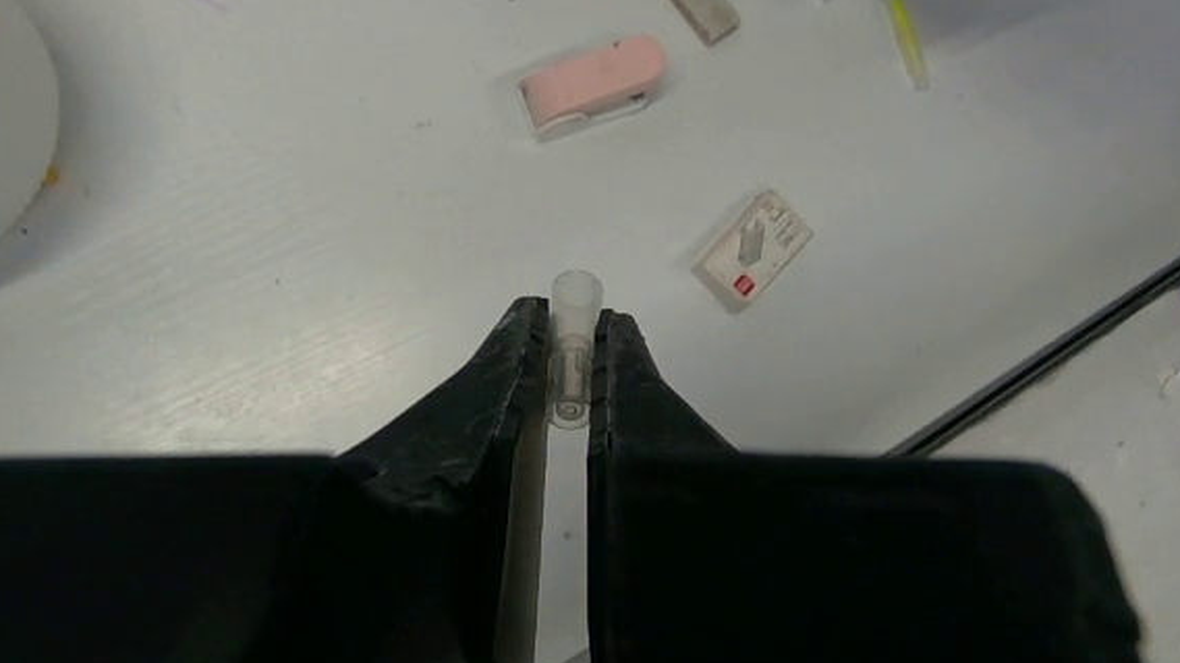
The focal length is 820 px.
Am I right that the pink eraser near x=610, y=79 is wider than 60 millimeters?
No
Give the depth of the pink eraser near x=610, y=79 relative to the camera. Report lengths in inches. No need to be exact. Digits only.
14
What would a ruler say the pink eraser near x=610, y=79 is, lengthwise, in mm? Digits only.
65
